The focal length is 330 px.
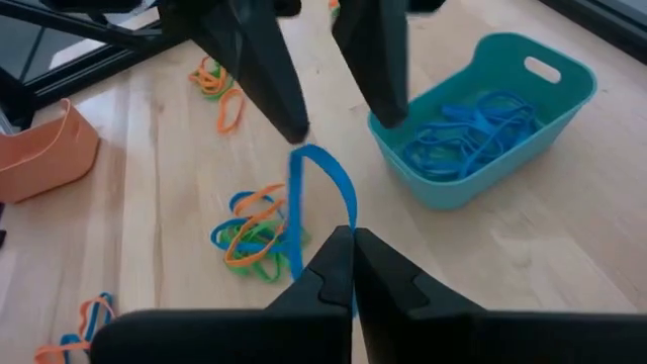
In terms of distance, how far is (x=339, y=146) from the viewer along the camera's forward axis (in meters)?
0.339

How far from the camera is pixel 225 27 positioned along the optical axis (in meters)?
0.115

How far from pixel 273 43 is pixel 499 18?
0.383 meters

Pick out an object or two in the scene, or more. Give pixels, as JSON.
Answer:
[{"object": "blue rubber band", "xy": [324, 197]}]

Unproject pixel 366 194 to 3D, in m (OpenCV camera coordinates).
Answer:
(0.038, 0.010, 0.300)

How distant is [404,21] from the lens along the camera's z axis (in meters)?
0.116

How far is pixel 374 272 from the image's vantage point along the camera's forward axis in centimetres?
7.6

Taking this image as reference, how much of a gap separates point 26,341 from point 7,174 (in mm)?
195

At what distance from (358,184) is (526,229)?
0.140 m

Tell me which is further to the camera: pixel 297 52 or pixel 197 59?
pixel 197 59

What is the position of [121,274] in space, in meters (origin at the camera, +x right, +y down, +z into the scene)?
(-0.203, 0.091, 0.325)

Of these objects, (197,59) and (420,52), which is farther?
(197,59)

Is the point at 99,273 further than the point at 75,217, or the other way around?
the point at 75,217

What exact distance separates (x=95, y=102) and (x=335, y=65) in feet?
1.301

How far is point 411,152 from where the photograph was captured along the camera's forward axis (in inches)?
12.00

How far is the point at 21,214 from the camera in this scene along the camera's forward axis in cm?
41.8

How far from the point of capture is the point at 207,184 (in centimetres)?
35.9

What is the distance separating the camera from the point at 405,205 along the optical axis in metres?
0.284
